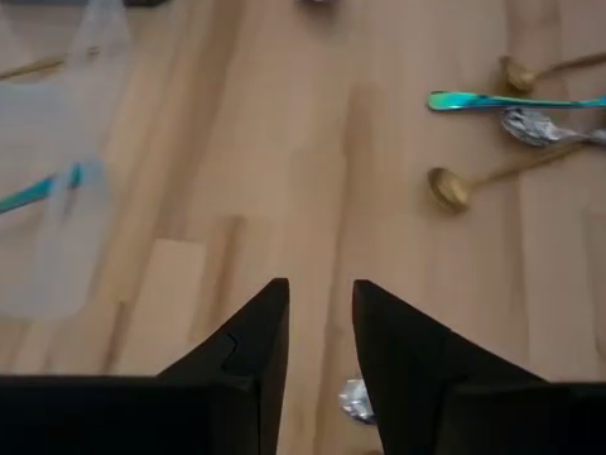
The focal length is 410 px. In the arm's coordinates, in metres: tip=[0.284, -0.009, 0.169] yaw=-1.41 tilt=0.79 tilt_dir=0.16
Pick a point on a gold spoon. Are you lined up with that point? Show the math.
Gold spoon: pixel (520, 77)
Going straight down, the gripper lands at: (306, 374)
Offset right in the picture ~ 0.189 m
Offset up in the picture ~ 0.240 m
Picture right, in the arm's axes = (cos(yaw), sin(yaw)) = (cos(-1.41), sin(-1.41)) = (0.160, -0.987)
Picture up, in the arm's axes = (-sin(yaw), cos(yaw)) = (0.987, 0.160)
Move = offset right * picture right + offset up * picture up = 0.189 * (0.160, -0.987) + 0.240 * (0.987, 0.160) = (0.267, -0.148) m
Target = tip + move = (0.284, -0.009) + (0.267, -0.148) = (0.551, -0.157) m
Length of the move = sqrt(0.267**2 + (-0.148)**2) = 0.305 m
Lined up (within 0.02 m)? 0.305 >= 0.02, so no
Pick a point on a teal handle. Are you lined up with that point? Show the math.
Teal handle: pixel (35, 194)
Going straight down, the gripper lands at: (306, 374)
Offset right in the picture ~ -0.197 m
Offset up in the picture ~ 0.122 m
Picture right, in the arm's axes = (cos(yaw), sin(yaw)) = (cos(-1.41), sin(-1.41)) = (0.160, -0.987)
Picture up, in the arm's axes = (-sin(yaw), cos(yaw)) = (0.987, 0.160)
Move = offset right * picture right + offset up * picture up = -0.197 * (0.160, -0.987) + 0.122 * (0.987, 0.160) = (0.089, 0.214) m
Target = tip + move = (0.284, -0.009) + (0.089, 0.214) = (0.373, 0.205) m
Length of the move = sqrt(0.089**2 + 0.214**2) = 0.232 m
Lined up (within 0.02 m)? 0.232 >= 0.02, so no
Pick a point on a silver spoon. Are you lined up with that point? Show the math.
Silver spoon: pixel (529, 125)
Going straight down, the gripper lands at: (306, 374)
Offset right in the picture ~ 0.185 m
Offset up in the picture ~ 0.189 m
Picture right, in the arm's axes = (cos(yaw), sin(yaw)) = (cos(-1.41), sin(-1.41)) = (0.160, -0.987)
Picture up, in the arm's axes = (-sin(yaw), cos(yaw)) = (0.987, 0.160)
Move = offset right * picture right + offset up * picture up = 0.185 * (0.160, -0.987) + 0.189 * (0.987, 0.160) = (0.216, -0.152) m
Target = tip + move = (0.284, -0.009) + (0.216, -0.152) = (0.500, -0.161) m
Length of the move = sqrt(0.216**2 + (-0.152)**2) = 0.264 m
Lined up (within 0.02 m)? 0.264 >= 0.02, so no
